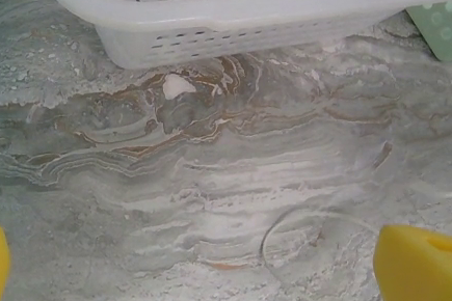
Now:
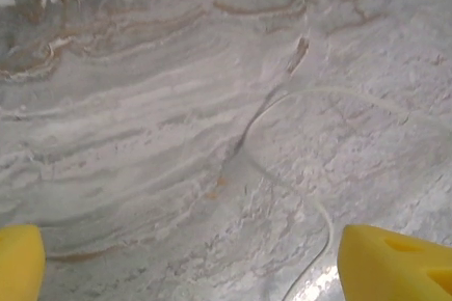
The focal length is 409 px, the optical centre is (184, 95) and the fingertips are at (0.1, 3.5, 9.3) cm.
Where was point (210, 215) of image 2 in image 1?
[312, 258]
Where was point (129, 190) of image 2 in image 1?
[258, 228]
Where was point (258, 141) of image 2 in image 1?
[349, 213]
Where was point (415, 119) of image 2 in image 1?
out of view
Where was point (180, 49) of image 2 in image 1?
[299, 138]
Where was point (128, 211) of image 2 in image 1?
[257, 242]
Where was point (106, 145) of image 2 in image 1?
[246, 195]
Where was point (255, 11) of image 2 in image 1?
[353, 119]
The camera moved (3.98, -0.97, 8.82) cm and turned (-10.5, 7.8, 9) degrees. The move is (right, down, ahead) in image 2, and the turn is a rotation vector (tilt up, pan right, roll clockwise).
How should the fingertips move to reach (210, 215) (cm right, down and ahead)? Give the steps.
Match in image 1: (312, 258)
Lens distortion: small
Without the rotation = (312, 258) rotated by (10.5, -7.8, -9) degrees = (265, 157)
Shift in y = 157 - 215 = -58 px
Pixels from centre = 157 - 95 = 62 px
Depth = (focal length * move down - pixels from centre * move ahead) / shift = (409 * (-0.97) - 62 * 8.82) / (-58) = (-396.73 - 546.84) / (-58) = -943.57 / (-58) = 16.3 cm
Right of the camera = (x - centre x) * depth / focal length = (210 - 184) * 16.3 / 409 = 1.0 cm
Down from the camera = (y - centre y) * depth / focal length = (215 - 95) * 16.3 / 409 = 4.8 cm
Offset = (right, down, depth) - fingertips = (1.0, 4.8, 16.3) - (0.1, 3.5, 9.3) = (0.9, 1.3, 7.0) cm
Is that point where the fingertips would close? no
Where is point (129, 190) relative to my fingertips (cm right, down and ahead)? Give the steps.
Match in image 1: (258, 228)
Lens distortion: small
Without the rotation = (258, 228) rotated by (10.5, -7.8, -9) degrees = (213, 140)
Shift in x = 213 - 129 = 84 px
Pixels from centre = 213 - 184 = 29 px
Depth = (focal length * move right - pixels from centre * move ahead) / shift = (409 * 3.98 - 29 * 8.82) / 84 = (1627.82 - 255.78) / 84 = 1372.04 / 84 = 16.3 cm
Right of the camera = (x - centre x) * depth / focal length = (129 - 184) * 16.3 / 409 = -2.2 cm
Down from the camera = (y - centre y) * depth / focal length = (190 - 95) * 16.3 / 409 = 3.8 cm
Offset = (right, down, depth) - fingertips = (-2.2, 3.8, 16.3) - (0.1, 3.5, 9.3) = (-2.3, 0.3, 7.0) cm
Is that point where the fingertips would close? no
